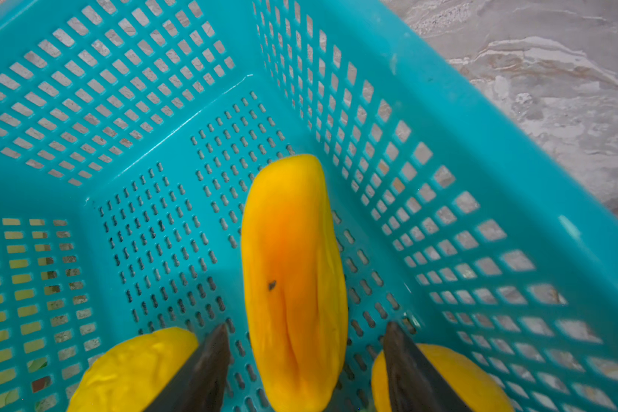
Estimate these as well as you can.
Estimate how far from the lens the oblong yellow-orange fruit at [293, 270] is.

0.13 m

